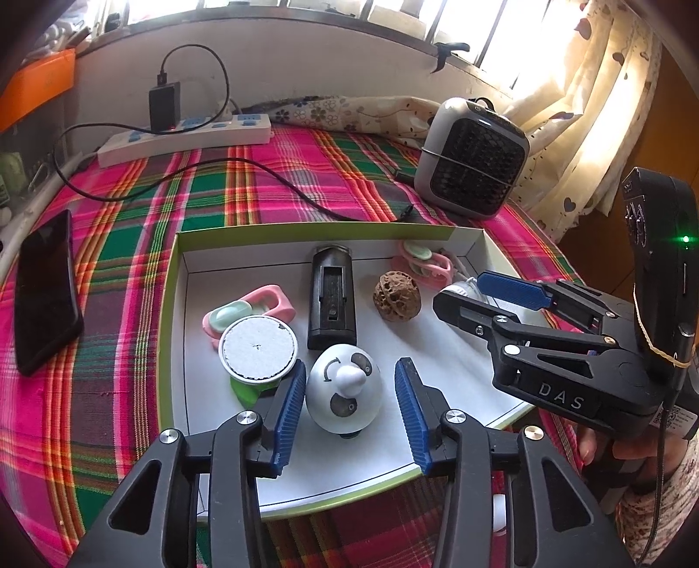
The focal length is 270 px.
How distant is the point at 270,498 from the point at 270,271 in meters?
0.134

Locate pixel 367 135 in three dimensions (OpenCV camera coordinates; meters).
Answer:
(0.032, -0.283, 0.410)

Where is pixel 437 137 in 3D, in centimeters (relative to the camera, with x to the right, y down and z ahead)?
(9.1, -16.5, 23.2)

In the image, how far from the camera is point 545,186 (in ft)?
1.812

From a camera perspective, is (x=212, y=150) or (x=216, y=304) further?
(x=212, y=150)

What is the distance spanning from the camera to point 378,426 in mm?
128

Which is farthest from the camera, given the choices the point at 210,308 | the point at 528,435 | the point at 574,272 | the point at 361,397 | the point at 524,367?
the point at 574,272

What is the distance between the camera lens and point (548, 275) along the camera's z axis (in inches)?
11.07

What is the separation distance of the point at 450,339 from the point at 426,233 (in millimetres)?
82

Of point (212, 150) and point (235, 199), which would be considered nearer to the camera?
point (235, 199)

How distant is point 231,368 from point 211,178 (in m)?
0.218

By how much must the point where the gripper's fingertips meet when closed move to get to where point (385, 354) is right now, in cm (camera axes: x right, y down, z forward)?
(2.1, -0.1, 2.6)

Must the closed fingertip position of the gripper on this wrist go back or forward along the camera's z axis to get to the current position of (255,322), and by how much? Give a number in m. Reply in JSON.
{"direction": "back", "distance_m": 0.018}

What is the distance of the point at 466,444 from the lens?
2.50 inches

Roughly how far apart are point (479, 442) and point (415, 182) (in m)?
0.280

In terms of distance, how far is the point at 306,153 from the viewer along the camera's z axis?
309mm

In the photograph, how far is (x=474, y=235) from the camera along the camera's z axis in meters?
0.217

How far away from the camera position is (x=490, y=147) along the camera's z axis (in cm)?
22.4

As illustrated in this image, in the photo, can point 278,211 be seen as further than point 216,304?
Yes

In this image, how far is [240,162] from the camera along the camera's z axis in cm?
25.7

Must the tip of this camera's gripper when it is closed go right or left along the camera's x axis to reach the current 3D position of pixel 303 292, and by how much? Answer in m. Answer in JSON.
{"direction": "left", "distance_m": 0.029}

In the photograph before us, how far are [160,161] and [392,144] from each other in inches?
14.38

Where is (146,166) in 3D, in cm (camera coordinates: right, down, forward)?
(-24.8, -16.0, 22.9)

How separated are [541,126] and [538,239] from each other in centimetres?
27.9

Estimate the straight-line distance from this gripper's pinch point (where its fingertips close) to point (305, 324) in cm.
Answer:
4.0

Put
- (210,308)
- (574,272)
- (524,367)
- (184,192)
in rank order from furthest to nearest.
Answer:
(574,272) > (184,192) > (210,308) > (524,367)

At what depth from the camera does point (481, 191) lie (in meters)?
0.261
